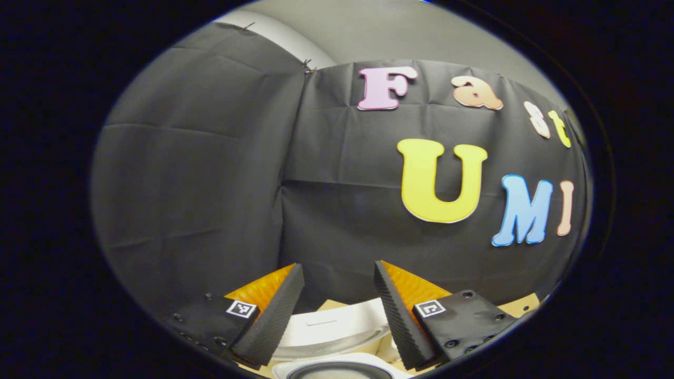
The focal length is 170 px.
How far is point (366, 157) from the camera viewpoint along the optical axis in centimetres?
62.3

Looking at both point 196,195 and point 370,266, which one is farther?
point 370,266

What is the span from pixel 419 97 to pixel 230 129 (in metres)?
0.771

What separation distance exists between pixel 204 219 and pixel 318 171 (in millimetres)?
516

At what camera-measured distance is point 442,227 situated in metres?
0.498

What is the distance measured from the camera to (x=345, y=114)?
2.204ft

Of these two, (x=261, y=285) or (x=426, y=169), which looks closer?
(x=261, y=285)

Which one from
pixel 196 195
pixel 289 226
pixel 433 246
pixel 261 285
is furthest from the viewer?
pixel 289 226

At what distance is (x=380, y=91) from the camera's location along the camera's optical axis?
617 mm

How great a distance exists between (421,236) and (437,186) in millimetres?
209

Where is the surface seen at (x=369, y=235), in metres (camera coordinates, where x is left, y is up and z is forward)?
(-0.121, -0.188, 0.606)

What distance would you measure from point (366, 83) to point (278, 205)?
78.5cm

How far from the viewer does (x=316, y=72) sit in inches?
28.62

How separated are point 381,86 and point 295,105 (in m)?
0.433

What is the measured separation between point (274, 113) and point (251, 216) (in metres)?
0.524

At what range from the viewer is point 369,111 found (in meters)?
0.624

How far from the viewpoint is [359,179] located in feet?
2.072

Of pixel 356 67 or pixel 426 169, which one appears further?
pixel 356 67

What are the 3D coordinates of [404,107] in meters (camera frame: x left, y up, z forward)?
(-0.272, 0.388, 0.568)

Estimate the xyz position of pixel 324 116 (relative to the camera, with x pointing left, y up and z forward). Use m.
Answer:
(0.060, 0.406, 0.722)

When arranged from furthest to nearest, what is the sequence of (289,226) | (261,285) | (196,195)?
(289,226) > (196,195) > (261,285)

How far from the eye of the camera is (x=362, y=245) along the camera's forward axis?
2.009ft

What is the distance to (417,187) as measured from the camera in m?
0.538
